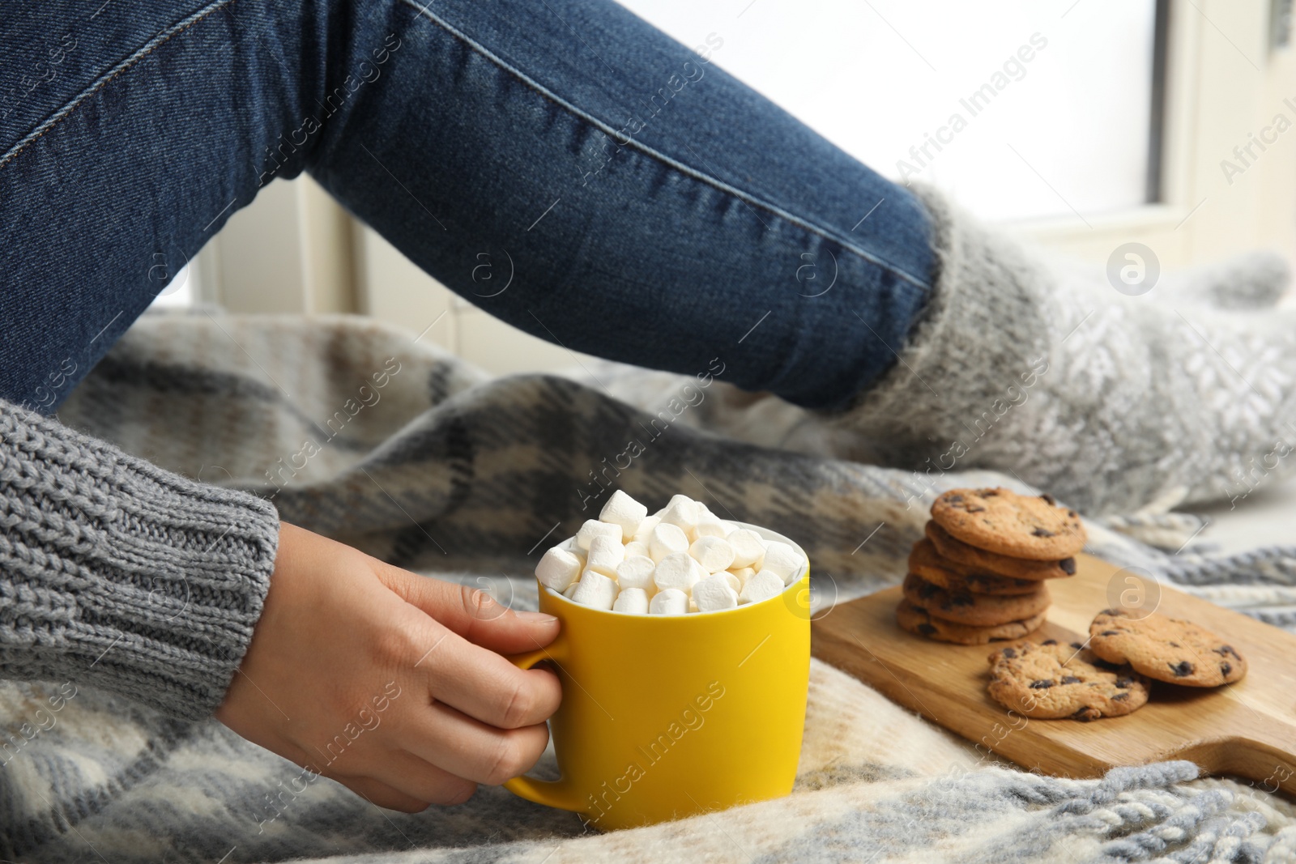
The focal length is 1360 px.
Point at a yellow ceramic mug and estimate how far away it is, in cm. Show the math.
Location: (675, 708)
Endpoints: (505, 785), (807, 656)
Apparent size = √((807 − 505)² + (785 − 656)²) = 328 px
Physical size ≈ 10.9 cm
Depth = focal length × physical size / apparent size = 1360 × 10.9 / 328 = 45.2 cm
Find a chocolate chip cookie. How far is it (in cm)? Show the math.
Location: (1063, 683)
Endpoints: (991, 673), (1147, 695)
Apparent size = √((1147 − 991)² + (695 − 673)²) = 158 px
Physical size ≈ 6.1 cm
Depth = focal length × physical size / apparent size = 1360 × 6.1 / 158 = 52.5 cm
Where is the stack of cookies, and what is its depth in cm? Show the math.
Location: (988, 565)
Endpoints: (901, 626), (1073, 511)
Apparent size = √((1073 − 901)² + (626 − 511)²) = 207 px
Physical size ≈ 8.6 cm
Depth = focal length × physical size / apparent size = 1360 × 8.6 / 207 = 56.5 cm
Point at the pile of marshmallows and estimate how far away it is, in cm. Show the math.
Location: (667, 559)
Endpoints: (541, 559), (805, 565)
Apparent size = √((805 − 541)² + (565 − 559)²) = 264 px
Physical size ≈ 8.9 cm
Depth = focal length × physical size / apparent size = 1360 × 8.9 / 264 = 45.8 cm
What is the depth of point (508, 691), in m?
0.446
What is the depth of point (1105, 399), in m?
0.686
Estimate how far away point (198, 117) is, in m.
0.511
